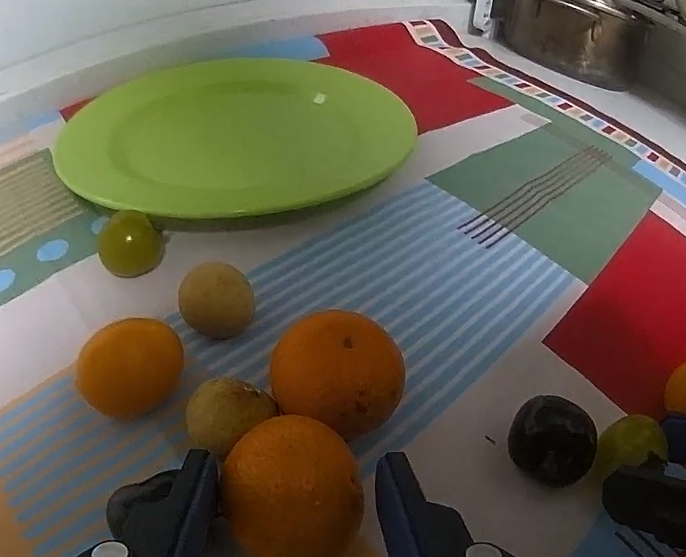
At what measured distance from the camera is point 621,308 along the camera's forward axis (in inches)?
8.41

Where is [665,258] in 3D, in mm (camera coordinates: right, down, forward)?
(200, -19, 253)

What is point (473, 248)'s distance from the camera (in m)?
0.231

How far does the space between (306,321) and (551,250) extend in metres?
0.157

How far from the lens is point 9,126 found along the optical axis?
0.271 metres

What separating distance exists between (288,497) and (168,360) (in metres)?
0.066

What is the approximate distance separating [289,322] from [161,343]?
5.5cm

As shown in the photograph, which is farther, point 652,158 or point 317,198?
point 652,158

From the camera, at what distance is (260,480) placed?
10.4cm

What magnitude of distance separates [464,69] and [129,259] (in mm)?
392

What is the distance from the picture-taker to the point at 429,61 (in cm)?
44.9

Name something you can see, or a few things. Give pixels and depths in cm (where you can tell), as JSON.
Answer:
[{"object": "small dark fruit", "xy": [132, 497]}, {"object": "wide lime-green plastic plate", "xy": [235, 138], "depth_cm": 28.6}, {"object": "patchwork-coloured cloth", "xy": [657, 296], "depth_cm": 22.6}]

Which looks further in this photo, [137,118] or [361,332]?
[137,118]

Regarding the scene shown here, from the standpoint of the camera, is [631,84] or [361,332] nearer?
[361,332]

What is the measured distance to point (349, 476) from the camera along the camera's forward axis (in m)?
0.111

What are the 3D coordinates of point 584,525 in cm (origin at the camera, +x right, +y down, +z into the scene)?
(8.4, 7.9, 13.3)

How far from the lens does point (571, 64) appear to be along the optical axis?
1.642 feet

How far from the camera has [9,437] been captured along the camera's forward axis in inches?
5.31
